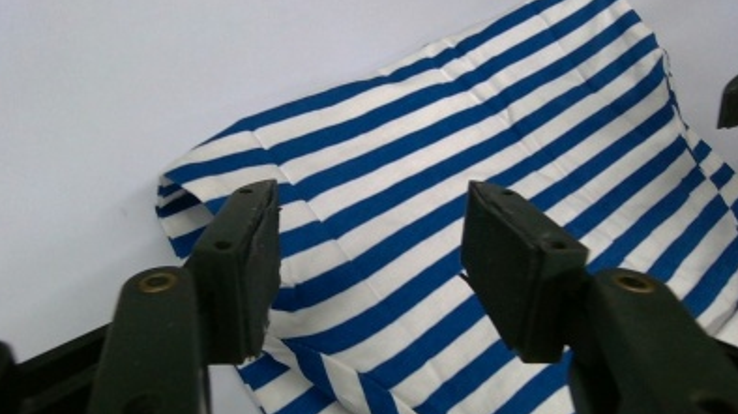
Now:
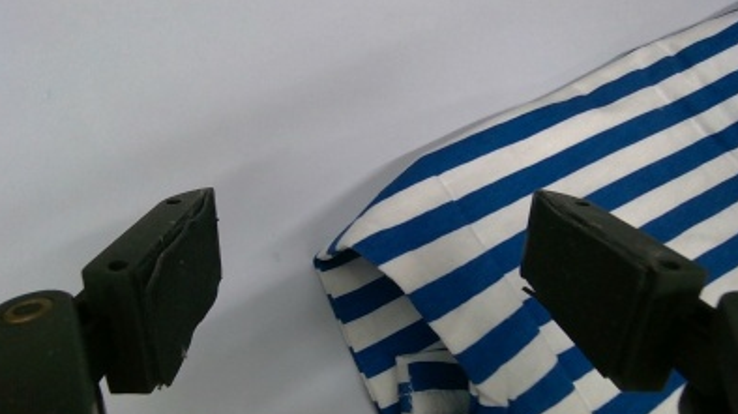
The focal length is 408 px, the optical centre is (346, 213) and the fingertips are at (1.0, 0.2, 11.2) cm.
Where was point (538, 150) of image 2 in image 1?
[341, 114]
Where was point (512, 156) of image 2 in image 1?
[318, 118]
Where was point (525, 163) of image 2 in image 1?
[329, 123]
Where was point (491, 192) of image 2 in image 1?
[299, 142]
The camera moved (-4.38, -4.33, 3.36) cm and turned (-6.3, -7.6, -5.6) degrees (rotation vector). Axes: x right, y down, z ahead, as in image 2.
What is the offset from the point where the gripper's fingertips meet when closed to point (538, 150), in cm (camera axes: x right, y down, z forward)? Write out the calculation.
Match in image 1: (341, 114)
Lens distortion: small
With the camera's turn undone = (341, 114) rotated by (6.3, 7.6, 5.6) degrees = (408, 67)
Disparity in x = 408 − 538 = -130 px
Pixels from centre = 408 − 346 = 62 px
Depth = (focal length × move right − pixels from centre × move ahead) ÷ disparity = (408 × (-4.38) − 62 × 3.36) ÷ (-130) = (-1787.04 − 208.32) ÷ (-130) = -1995.36 ÷ (-130) = 15.3 cm
Right of the camera = (x − centre x) × depth ÷ focal length = (538 − 346) × 15.3 ÷ 408 = 7.2 cm
Down from the camera = (y − centre y) × depth ÷ focal length = (150 − 213) × 15.3 ÷ 408 = -2.4 cm
Offset = (right, down, depth) − fingertips = (7.2, -2.4, 15.3) − (1.0, 0.2, 11.2) = (6.2, -2.6, 4.1) cm
Between the fingers? no
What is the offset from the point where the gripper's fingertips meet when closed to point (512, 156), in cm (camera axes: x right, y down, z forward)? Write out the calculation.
Match in image 1: (318, 118)
Lens distortion: small
With the camera's turn undone = (318, 118) rotated by (6.3, 7.6, 5.6) degrees = (384, 69)
Disparity in x = 384 − 512 = -128 px
Pixels from centre = 384 − 346 = 38 px
Depth = (focal length × move right − pixels from centre × move ahead) ÷ disparity = (408 × (-4.38) − 38 × 3.36) ÷ (-128) = (-1787.04 − 127.68) ÷ (-128) = -1914.72 ÷ (-128) = 15.0 cm
Right of the camera = (x − centre x) × depth ÷ focal length = (512 − 346) × 15.0 ÷ 408 = 6.1 cm
Down from the camera = (y − centre y) × depth ÷ focal length = (156 − 213) × 15.0 ÷ 408 = -2.1 cm
Offset = (right, down, depth) − fingertips = (6.1, -2.1, 15.0) − (1.0, 0.2, 11.2) = (5.1, -2.3, 3.8) cm
Between the fingers? no
